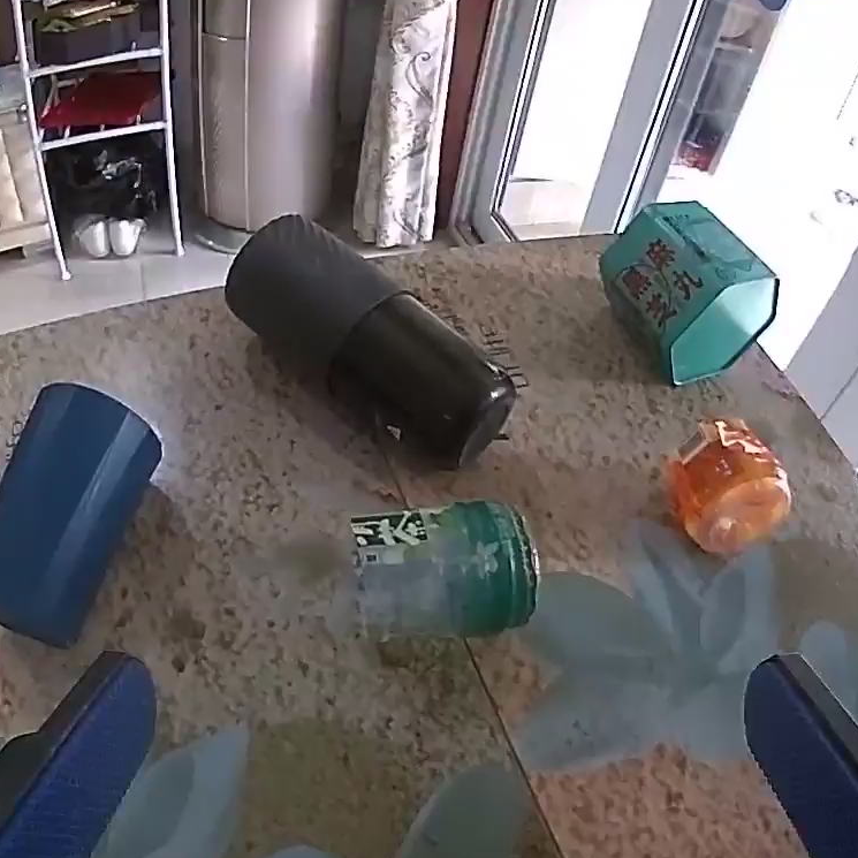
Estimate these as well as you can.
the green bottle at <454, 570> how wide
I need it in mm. 82
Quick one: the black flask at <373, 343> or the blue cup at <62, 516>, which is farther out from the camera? black flask
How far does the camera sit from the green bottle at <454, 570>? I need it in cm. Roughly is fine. 30
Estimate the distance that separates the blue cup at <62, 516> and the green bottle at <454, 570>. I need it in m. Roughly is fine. 0.18
